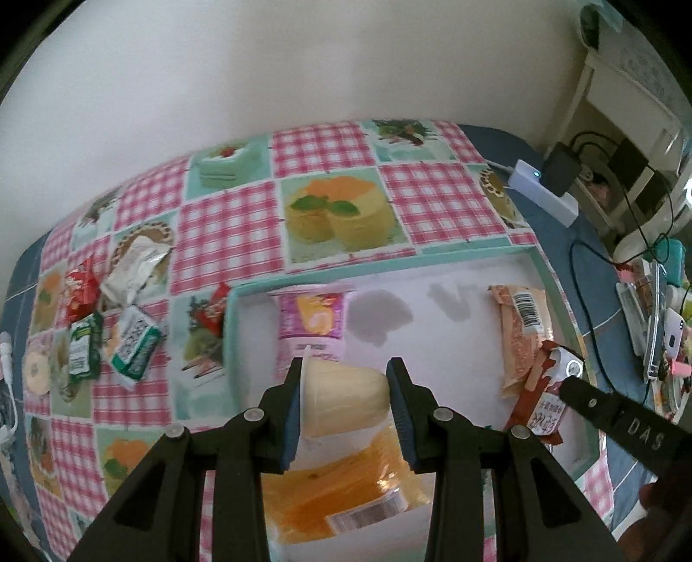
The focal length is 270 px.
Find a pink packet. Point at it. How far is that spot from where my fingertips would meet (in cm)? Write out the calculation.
Where the fingertips would meet: at (344, 366), depth ≈ 13.1 cm
Pink packet: at (311, 311), depth ≈ 17.6 cm
Forward = object depth - fingertip depth = 17.6 - 13.1 = 4.5 cm
Right of the fingertips ≈ -2.2 cm
Down from the fingertips ≈ -2.5 cm
Total distance = √(forward² + right² + down²) = √(4.5² + (-2.2)² + (-2.5)²) = 5.6 cm
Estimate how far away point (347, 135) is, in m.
0.31
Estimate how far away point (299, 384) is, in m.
0.10
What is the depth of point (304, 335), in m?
0.17
